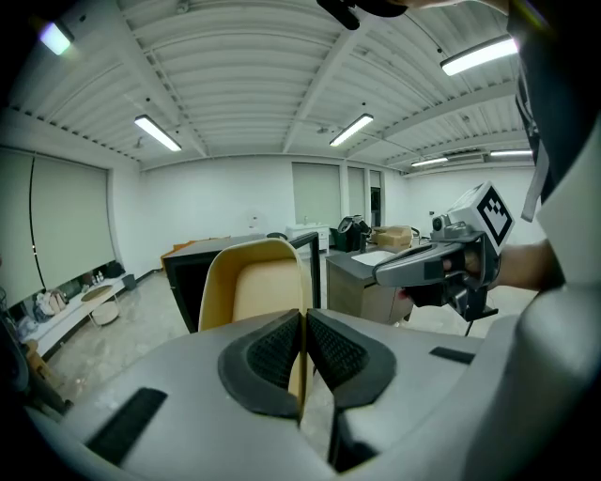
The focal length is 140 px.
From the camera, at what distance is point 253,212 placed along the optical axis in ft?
11.769

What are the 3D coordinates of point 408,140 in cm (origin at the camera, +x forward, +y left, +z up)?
(260.6, -263.4, 246.4)

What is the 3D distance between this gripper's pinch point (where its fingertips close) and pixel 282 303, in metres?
0.047

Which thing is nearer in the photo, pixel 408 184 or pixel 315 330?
pixel 315 330

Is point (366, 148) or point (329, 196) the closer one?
point (366, 148)

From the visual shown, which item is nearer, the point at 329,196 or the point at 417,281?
the point at 417,281

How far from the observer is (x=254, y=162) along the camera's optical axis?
3.437m

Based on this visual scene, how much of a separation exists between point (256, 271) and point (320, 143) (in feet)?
13.504

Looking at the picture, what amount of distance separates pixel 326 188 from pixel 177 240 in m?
4.498

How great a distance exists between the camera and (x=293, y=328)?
93mm

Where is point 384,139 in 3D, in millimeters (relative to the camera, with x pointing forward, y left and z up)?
(2649, -1938, 2351)

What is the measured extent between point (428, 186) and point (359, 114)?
4.023m

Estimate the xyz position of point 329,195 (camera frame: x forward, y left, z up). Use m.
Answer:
(4.269, -0.845, 1.357)

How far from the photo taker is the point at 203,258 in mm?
420

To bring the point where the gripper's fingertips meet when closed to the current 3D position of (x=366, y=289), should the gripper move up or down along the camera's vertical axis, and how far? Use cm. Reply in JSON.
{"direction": "down", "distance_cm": 27.8}

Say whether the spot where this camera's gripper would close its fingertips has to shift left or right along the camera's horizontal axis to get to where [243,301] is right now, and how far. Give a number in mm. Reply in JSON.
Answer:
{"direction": "left", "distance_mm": 78}

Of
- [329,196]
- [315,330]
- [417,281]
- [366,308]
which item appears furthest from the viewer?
[329,196]

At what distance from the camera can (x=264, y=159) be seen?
351.0 cm

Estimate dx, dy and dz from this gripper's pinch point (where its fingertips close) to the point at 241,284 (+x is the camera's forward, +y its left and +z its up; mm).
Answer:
(53, 82, -2)

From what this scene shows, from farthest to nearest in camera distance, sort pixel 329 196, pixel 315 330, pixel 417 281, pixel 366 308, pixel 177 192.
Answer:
pixel 329 196 > pixel 177 192 > pixel 366 308 > pixel 417 281 > pixel 315 330

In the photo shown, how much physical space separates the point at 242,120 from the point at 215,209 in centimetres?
218.1

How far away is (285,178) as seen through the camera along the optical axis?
12.310 feet

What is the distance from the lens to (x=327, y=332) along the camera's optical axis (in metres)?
0.080

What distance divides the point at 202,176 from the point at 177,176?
701 mm

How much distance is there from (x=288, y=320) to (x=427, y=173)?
6.196 m

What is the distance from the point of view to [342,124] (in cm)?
242.2

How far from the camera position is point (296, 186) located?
392.6 centimetres
